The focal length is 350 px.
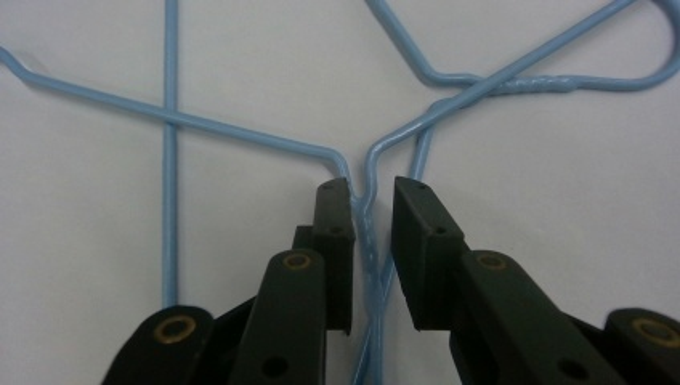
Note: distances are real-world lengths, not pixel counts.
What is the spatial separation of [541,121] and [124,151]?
15.9 centimetres

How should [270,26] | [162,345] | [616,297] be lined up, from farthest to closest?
1. [270,26]
2. [616,297]
3. [162,345]

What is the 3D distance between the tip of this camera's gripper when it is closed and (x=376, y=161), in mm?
25

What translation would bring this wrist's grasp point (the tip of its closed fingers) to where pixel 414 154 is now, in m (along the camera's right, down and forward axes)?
(0.019, -0.020, 0.017)

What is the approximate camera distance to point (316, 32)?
14.1cm

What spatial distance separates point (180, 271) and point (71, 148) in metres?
0.07

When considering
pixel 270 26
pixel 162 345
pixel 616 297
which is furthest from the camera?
pixel 270 26

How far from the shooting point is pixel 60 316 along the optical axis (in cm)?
12.3

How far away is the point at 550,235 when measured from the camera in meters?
0.12

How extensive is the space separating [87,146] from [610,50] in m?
0.21

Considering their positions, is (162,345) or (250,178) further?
(250,178)

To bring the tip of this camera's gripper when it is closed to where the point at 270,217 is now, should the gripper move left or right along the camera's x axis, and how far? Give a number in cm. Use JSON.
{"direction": "left", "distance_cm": 3.4}

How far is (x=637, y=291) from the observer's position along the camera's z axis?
0.12 m

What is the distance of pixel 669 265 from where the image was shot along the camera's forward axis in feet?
0.39

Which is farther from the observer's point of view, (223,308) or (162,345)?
(223,308)

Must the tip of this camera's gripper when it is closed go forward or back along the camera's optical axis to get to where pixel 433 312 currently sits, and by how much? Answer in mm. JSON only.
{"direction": "back", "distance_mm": 38}

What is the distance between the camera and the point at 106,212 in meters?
0.13

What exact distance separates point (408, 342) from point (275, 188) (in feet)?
0.23

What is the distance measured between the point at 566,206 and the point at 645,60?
0.07 metres

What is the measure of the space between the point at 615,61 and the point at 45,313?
231 millimetres

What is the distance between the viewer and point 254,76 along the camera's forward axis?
0.454 feet

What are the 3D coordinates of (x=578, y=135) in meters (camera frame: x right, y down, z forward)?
(0.088, -0.021, 0.128)

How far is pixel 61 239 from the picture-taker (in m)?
0.13

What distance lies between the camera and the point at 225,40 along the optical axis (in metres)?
0.14

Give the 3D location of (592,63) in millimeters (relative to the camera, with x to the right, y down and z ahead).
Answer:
(97, -49, 133)

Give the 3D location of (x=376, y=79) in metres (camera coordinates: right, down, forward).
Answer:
(0.014, -0.044, 0.136)
